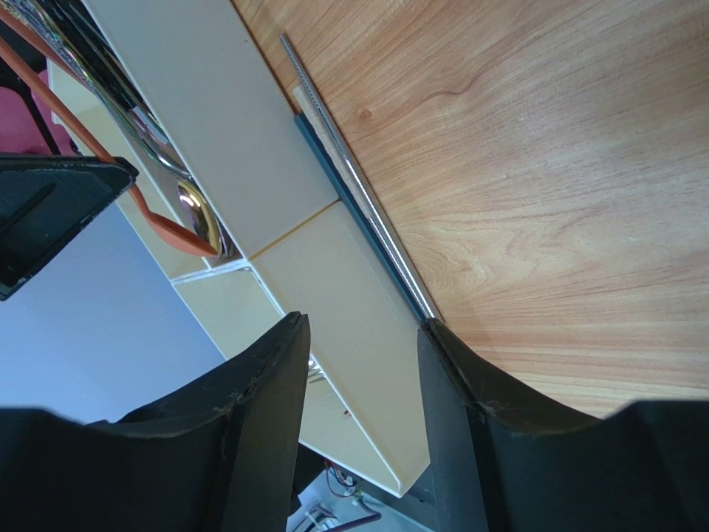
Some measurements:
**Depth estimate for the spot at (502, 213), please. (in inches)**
It's about 8.1 inches away.

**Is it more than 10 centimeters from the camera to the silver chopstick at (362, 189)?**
Yes.

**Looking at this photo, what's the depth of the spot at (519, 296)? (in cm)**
22.6 centimeters.

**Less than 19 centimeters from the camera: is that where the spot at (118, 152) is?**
No.

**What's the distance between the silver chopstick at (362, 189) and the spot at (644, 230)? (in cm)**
Estimated: 14.1 centimeters.

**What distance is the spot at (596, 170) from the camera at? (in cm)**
It's roughly 16.3 centimeters from the lens.

